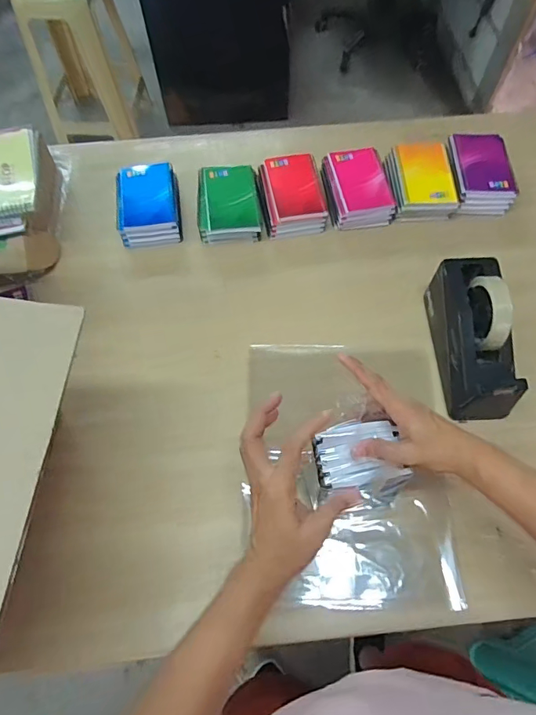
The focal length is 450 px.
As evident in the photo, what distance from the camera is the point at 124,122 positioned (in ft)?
7.135

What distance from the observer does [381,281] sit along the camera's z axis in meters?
0.799

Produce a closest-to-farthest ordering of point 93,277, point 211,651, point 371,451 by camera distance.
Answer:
point 211,651 < point 371,451 < point 93,277

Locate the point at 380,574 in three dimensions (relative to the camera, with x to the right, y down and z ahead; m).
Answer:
(0.134, 0.258, 0.532)

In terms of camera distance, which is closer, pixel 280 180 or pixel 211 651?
pixel 211 651

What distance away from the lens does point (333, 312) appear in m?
0.789

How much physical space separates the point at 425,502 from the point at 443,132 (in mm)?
642

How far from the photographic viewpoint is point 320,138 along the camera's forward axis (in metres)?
0.837

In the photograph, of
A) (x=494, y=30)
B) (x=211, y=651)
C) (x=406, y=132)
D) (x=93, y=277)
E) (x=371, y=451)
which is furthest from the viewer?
(x=494, y=30)

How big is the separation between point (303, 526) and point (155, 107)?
2775 mm

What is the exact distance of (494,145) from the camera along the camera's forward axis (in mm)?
783

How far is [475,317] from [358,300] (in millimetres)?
246

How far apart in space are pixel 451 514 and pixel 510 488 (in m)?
0.177

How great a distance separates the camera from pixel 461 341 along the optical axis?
0.589 metres

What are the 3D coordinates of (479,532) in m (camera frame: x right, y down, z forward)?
(0.257, 0.213, 0.545)

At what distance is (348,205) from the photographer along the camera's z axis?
73.3 cm

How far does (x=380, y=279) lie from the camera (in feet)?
2.616

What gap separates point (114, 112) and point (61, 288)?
1.861 m

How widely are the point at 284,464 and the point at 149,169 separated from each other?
0.609m

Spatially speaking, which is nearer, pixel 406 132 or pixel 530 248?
pixel 530 248

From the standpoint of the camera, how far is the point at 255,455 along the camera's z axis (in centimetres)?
38.8

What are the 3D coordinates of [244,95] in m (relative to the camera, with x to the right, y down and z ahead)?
(-0.125, -1.375, 2.348)

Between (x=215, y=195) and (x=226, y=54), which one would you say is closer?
(x=215, y=195)
